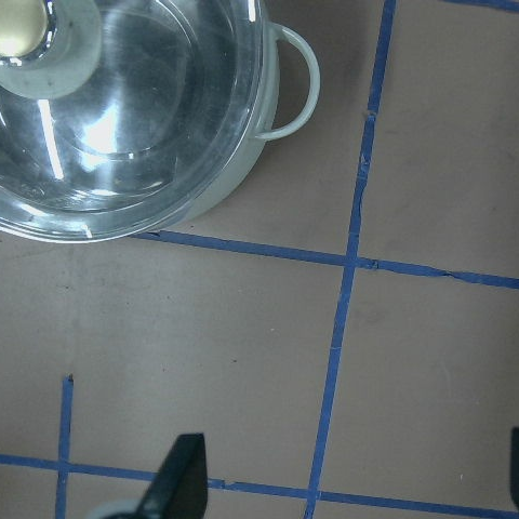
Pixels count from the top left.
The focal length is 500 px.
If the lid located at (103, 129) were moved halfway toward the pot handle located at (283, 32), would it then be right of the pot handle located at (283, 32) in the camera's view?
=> No.
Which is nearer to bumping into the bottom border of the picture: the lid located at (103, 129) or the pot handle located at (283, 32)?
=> The lid.
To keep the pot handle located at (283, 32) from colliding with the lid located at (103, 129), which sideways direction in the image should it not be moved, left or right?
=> Left.
